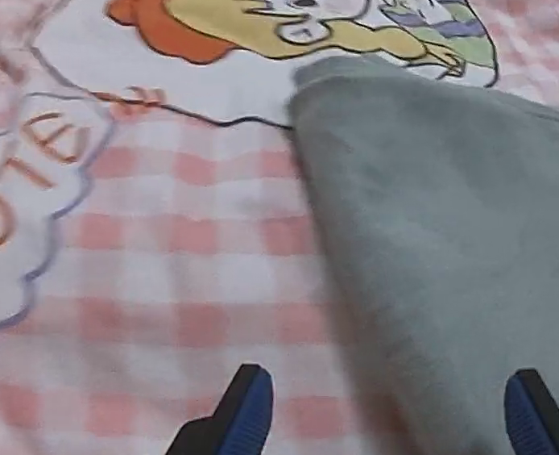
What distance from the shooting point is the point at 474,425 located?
0.14m

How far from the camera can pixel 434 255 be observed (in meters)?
0.17

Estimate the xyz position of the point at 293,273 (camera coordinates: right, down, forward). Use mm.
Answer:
(5, 17, 184)

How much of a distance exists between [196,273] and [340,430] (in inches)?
3.02

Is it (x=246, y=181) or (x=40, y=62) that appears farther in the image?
(x=40, y=62)

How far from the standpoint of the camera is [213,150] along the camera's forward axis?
214 millimetres

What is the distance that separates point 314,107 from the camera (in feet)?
0.69

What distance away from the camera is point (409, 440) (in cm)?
15.8

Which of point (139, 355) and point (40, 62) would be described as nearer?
point (139, 355)

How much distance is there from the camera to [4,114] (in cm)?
22.6

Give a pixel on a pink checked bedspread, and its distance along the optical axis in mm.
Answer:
(163, 262), 183 mm

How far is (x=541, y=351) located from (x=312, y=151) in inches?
4.77

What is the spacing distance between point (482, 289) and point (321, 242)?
0.210 ft

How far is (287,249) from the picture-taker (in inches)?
7.43

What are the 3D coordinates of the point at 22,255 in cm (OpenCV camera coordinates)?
(-10.4, 1.0, 17.9)

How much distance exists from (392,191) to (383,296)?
0.04 meters

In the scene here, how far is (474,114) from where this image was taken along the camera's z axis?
208 millimetres

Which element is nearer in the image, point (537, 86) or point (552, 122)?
point (552, 122)
